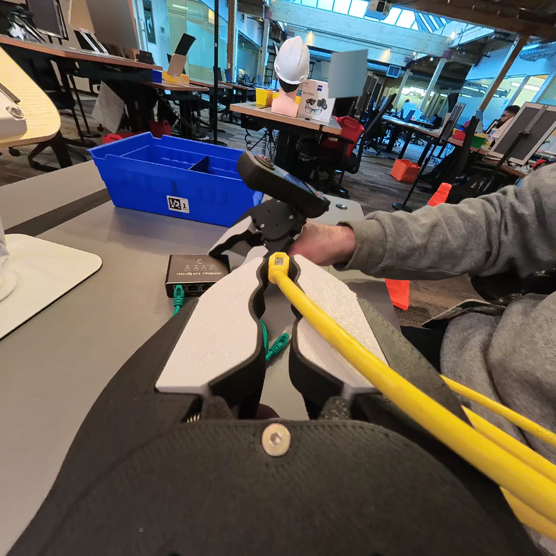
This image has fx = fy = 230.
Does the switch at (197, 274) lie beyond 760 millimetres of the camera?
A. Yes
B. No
B
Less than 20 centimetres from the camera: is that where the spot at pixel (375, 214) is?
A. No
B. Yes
A
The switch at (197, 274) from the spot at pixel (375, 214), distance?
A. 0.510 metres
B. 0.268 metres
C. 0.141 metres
B
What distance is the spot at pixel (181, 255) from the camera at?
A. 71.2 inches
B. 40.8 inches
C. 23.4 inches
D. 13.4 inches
D
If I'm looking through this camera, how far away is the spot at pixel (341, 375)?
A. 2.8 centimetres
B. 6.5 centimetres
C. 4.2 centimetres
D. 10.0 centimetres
B
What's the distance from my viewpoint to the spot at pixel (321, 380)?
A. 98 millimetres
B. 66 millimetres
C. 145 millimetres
B
